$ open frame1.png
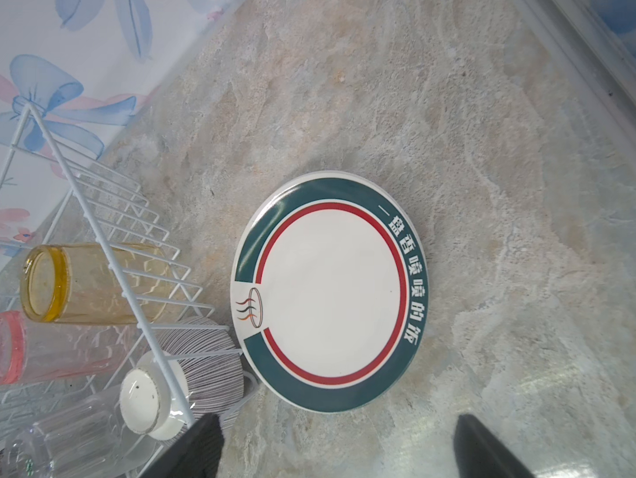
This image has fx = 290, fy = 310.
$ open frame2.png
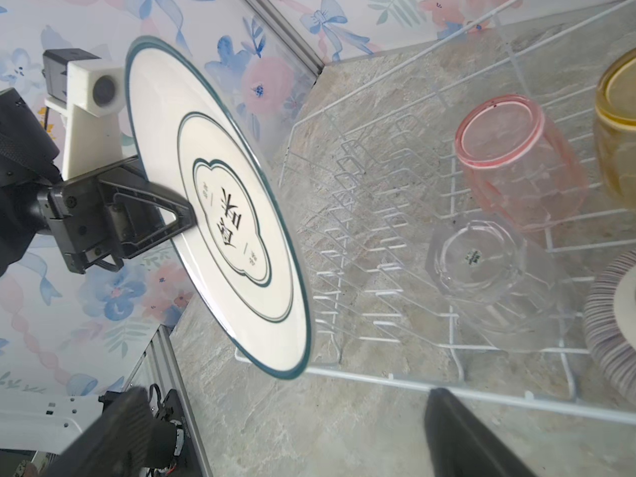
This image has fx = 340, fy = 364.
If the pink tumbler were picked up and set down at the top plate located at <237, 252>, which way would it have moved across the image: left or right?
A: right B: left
B: left
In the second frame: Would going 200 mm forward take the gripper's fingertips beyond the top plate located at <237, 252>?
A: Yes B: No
A: Yes
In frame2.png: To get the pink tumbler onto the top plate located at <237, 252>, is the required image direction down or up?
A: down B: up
A: down
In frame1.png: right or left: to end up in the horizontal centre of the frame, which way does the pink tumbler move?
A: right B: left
A: right
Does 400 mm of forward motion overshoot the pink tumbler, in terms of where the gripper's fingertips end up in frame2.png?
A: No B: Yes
B: Yes
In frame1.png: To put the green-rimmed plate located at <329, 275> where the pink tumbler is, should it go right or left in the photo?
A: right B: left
B: left
